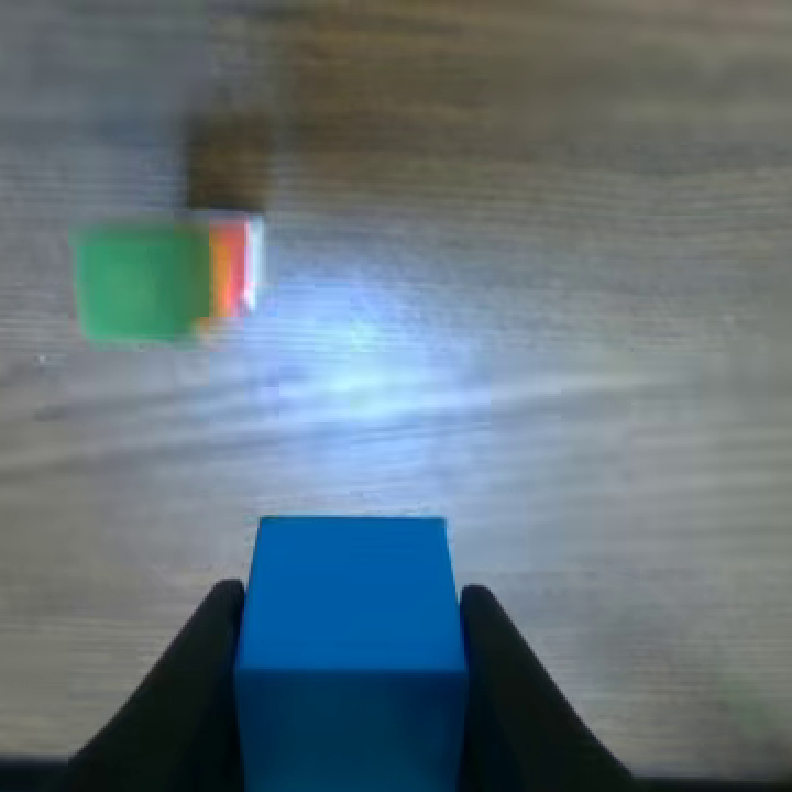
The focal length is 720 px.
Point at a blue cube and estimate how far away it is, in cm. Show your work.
Pixel: (353, 663)
Endpoints: (238, 654), (463, 654)
Size in the image = 463 − 238 = 225 px
Physical size ≈ 2.5 cm
Distance from the camera = focal length × physical size / size in the image = 720 × 2.5 / 225 = 8.0 cm
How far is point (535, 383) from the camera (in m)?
0.276
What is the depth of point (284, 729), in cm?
6.7
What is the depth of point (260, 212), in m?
0.258
